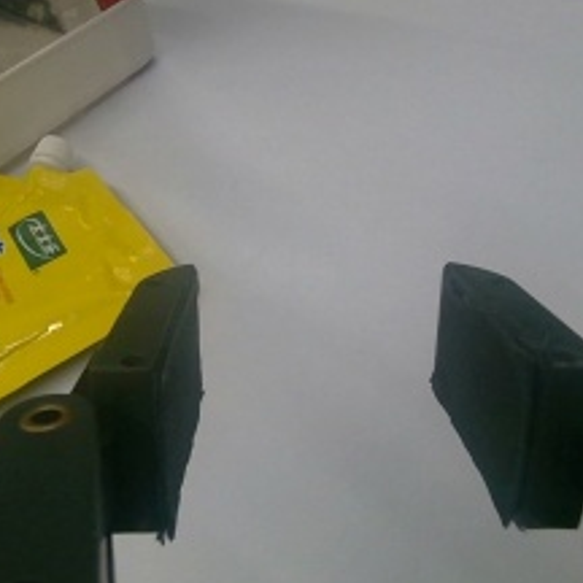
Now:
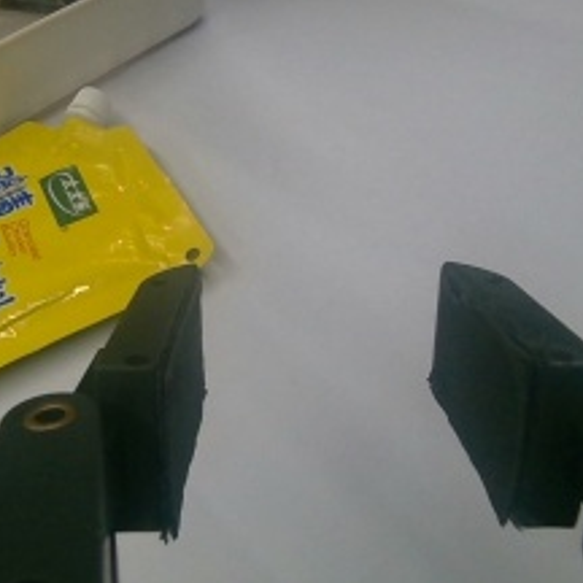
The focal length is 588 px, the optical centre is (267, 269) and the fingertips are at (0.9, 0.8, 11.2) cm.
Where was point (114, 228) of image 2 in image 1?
[83, 265]
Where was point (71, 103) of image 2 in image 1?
[34, 153]
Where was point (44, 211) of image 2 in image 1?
[15, 257]
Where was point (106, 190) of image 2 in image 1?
[73, 230]
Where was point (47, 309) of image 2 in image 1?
[24, 348]
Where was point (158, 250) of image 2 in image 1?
[126, 281]
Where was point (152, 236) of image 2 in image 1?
[120, 269]
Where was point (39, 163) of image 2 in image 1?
[7, 212]
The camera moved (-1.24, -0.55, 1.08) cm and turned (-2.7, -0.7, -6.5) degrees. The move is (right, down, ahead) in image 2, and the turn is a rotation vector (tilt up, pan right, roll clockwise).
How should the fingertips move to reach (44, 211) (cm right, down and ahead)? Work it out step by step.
Same point in image 1: (15, 257)
Lens distortion: small
Corrected for the turn = (15, 257) rotated by (2.7, 0.7, 6.5) degrees = (27, 201)
Disparity in x = 27 - 44 = -17 px
Pixels from centre = 27 - 267 = -240 px
Depth = (focal length * move right - pixels from centre * move ahead) / disparity = (588 * (-1.24) - (-240) * 1.08) / (-17) = (-729.12 - (-259.2)) / (-17) = -469.92 / (-17) = 27.6 cm
Right of the camera = (x - centre x) * depth / focal length = (44 - 267) * 27.6 / 588 = -10.5 cm
Down from the camera = (y - centre y) * depth / focal length = (211 - 269) * 27.6 / 588 = -2.7 cm
From the fingertips = (right, down, depth) - fingertips = (-10.5, -2.7, 27.6) - (0.9, 0.8, 11.2) = (-11.4, -3.5, 16.4) cm
Would closing now pinch that exact spot? no
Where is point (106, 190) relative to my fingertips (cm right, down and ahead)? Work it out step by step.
Same point in image 1: (73, 230)
Lens distortion: small
Corrected for the turn = (73, 230) rotated by (2.7, 0.7, 6.5) degrees = (87, 181)
Disparity in x = 87 - 106 = -19 px
Pixels from centre = 87 - 267 = -180 px
Depth = (focal length * move right - pixels from centre * move ahead) / disparity = (588 * (-1.24) - (-180) * 1.08) / (-19) = (-729.12 - (-194.4)) / (-19) = -534.72 / (-19) = 28.1 cm
Right of the camera = (x - centre x) * depth / focal length = (106 - 267) * 28.1 / 588 = -7.7 cm
Down from the camera = (y - centre y) * depth / focal length = (190 - 269) * 28.1 / 588 = -3.8 cm
From the fingertips = (right, down, depth) - fingertips = (-7.7, -3.8, 28.1) - (0.9, 0.8, 11.2) = (-8.6, -4.6, 16.9) cm
Would closing now pinch that exact spot? no
